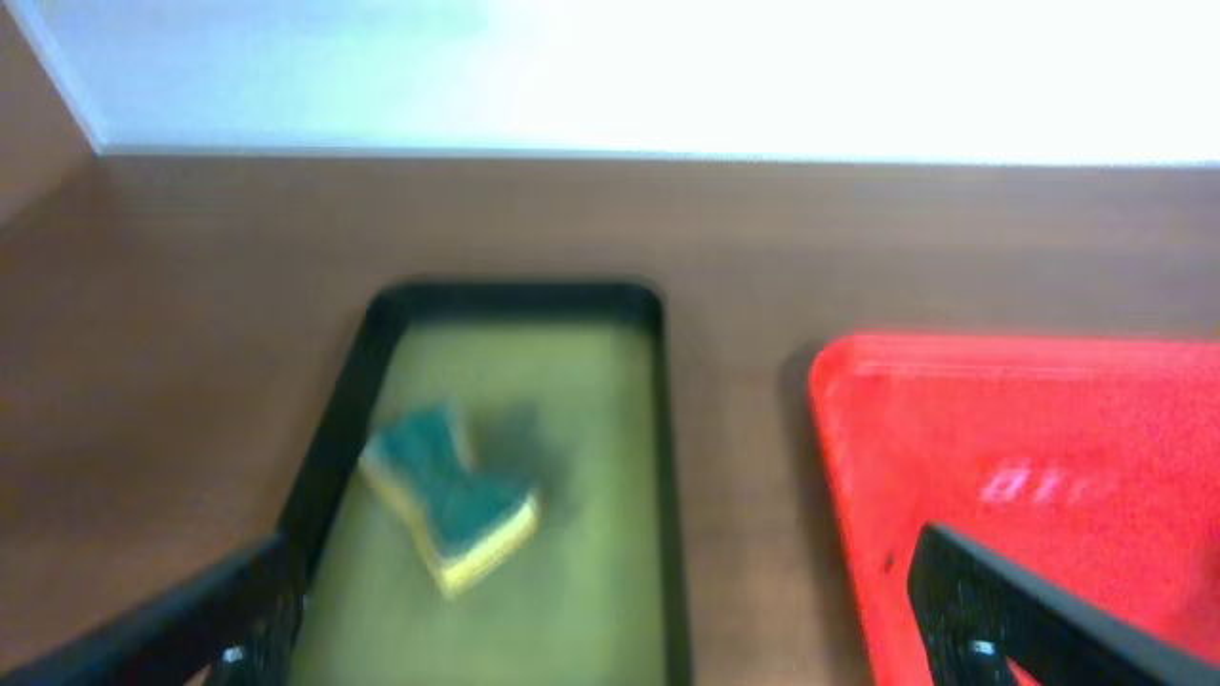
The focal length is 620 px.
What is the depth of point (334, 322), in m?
0.437
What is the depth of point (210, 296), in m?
0.459
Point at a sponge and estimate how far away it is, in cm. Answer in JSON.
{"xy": [467, 511], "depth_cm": 29.5}
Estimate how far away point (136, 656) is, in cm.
6.2
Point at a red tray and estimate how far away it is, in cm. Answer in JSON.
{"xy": [1036, 441], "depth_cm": 35.7}
